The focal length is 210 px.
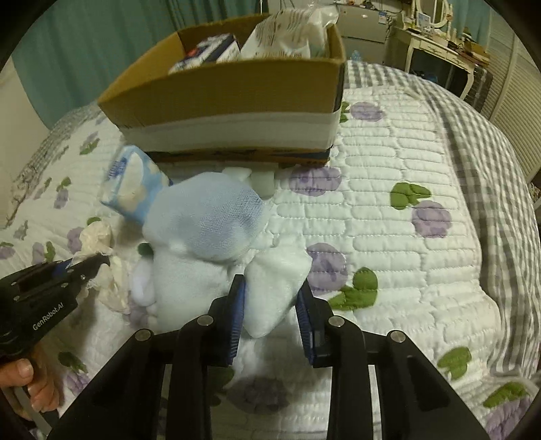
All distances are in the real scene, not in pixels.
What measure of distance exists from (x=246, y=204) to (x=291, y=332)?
84mm

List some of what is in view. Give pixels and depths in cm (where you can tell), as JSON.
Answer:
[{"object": "cardboard box", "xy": [236, 88], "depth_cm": 11.7}, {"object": "white dresser", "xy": [436, 51]}, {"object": "floral quilt", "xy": [389, 220], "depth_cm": 15.5}]

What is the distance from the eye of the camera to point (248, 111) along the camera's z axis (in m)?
0.136

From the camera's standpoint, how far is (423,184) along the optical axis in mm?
162

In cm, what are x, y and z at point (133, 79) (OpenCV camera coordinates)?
(-15.5, -16.6, 15.1)

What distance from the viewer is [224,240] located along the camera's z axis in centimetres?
11.6

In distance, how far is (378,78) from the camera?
231 millimetres

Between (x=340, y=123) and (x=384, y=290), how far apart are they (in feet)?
0.611

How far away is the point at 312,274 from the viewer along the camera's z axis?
14.8 cm

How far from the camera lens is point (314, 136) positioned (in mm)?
154

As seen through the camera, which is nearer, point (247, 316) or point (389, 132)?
point (247, 316)

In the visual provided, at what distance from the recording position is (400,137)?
18.7 cm

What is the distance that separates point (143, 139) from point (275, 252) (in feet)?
0.582

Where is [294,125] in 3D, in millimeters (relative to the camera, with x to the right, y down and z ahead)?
(18, -77, 145)

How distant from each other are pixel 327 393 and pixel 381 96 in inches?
12.89

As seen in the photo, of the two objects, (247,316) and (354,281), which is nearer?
(247,316)

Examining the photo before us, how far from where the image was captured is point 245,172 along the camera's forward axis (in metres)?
0.179

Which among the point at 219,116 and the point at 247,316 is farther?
the point at 219,116
